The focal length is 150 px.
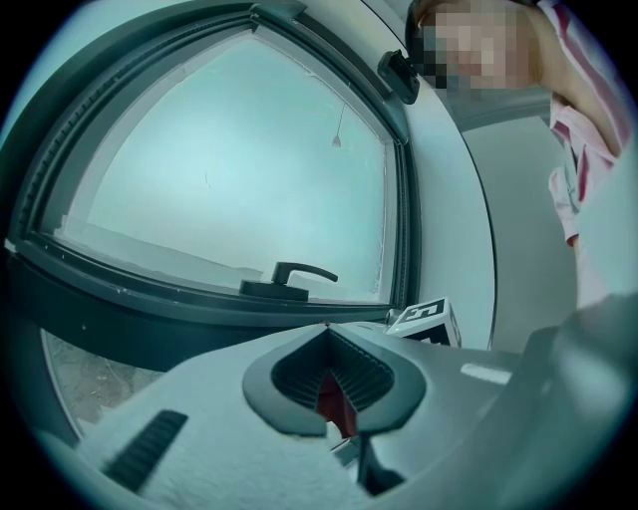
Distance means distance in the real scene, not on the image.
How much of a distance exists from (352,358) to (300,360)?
0.031 m

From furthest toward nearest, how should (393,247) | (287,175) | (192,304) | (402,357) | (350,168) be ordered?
(393,247) → (350,168) → (287,175) → (192,304) → (402,357)

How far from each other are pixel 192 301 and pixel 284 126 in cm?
38.7

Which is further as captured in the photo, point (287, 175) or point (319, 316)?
point (287, 175)

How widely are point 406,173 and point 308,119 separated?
450 millimetres

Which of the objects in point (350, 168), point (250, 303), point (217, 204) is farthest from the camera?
point (350, 168)

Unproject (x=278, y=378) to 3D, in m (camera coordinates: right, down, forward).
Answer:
(-0.020, 0.060, 0.058)

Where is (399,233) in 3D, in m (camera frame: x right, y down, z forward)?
(0.278, -0.066, 0.507)

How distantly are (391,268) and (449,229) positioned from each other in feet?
0.889

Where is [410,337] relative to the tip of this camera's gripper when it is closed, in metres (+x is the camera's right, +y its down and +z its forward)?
(0.074, 0.026, 0.007)

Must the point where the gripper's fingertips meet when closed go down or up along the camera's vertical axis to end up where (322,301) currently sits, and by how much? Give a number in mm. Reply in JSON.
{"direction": "down", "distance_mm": 47}

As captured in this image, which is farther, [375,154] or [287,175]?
[375,154]

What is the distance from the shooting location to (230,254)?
22.1cm

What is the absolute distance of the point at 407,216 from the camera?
19.90 inches

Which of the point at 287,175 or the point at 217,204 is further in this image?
the point at 287,175

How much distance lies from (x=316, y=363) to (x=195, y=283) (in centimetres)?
19.4

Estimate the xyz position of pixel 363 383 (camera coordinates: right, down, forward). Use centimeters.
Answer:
(2.4, 7.7, 6.9)

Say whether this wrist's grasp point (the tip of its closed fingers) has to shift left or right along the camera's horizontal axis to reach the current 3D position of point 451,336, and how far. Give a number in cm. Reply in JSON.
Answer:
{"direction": "right", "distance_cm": 11.0}

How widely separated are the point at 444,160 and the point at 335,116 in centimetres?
50.9

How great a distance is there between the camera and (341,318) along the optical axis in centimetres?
26.7

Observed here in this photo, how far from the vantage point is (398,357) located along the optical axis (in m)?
0.061

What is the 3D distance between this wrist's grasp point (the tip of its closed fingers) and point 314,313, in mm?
143

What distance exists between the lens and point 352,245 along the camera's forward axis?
0.420 metres

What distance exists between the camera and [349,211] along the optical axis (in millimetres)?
416

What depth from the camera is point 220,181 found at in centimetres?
21.1

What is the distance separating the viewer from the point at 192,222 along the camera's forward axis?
0.607ft

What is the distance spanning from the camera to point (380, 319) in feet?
1.191
